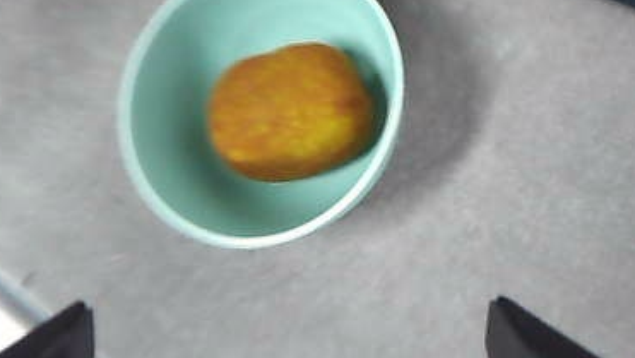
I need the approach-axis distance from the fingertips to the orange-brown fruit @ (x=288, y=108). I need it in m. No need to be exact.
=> 0.19
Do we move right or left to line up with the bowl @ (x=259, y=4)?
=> left
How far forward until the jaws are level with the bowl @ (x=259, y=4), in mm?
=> 236
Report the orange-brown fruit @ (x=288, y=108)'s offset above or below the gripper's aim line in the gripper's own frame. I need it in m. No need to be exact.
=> down: 0.03
